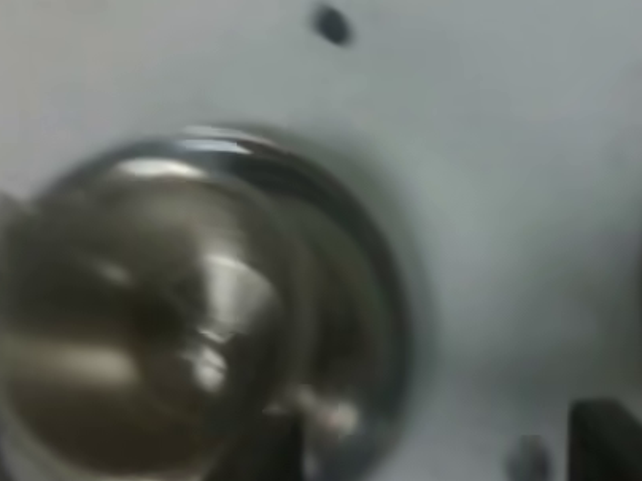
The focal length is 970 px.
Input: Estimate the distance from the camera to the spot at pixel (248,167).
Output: I'd say 210 mm.
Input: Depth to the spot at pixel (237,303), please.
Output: The depth is 194 mm.
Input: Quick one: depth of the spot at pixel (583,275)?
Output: The depth is 199 mm.
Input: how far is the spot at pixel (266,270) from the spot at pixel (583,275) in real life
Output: approx 66 mm
